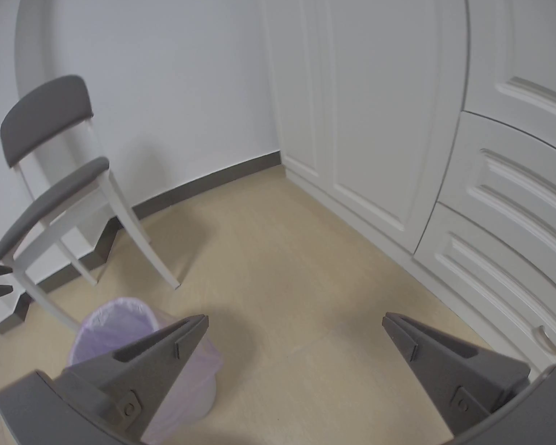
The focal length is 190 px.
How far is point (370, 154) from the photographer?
43.9 centimetres

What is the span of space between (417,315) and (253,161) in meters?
1.105

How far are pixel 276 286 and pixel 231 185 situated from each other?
29.29 inches

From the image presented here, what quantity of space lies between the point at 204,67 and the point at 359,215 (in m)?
0.996

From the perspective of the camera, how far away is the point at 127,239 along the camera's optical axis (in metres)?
0.854

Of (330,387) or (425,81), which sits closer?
(425,81)

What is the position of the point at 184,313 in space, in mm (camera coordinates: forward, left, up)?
(499, 281, -267)

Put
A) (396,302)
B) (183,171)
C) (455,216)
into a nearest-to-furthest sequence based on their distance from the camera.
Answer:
(455,216) → (396,302) → (183,171)

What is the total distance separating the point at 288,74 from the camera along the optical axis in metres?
0.593

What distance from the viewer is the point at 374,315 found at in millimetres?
406

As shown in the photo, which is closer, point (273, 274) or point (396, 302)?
point (396, 302)

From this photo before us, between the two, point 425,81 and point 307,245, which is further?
point 307,245

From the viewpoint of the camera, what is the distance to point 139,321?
0.879 feet

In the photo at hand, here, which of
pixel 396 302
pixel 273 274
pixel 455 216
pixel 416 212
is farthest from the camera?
pixel 273 274

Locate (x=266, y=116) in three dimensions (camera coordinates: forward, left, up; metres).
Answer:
(1.020, 0.073, 0.618)

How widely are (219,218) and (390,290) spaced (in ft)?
2.411

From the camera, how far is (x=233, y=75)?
82.3 centimetres

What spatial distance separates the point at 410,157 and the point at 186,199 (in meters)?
1.106

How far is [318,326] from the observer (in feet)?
1.372

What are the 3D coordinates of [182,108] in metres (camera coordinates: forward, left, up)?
(0.812, 0.492, 0.568)

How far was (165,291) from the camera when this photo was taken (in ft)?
1.878

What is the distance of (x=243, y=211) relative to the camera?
0.863m

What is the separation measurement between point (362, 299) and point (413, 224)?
0.772 feet
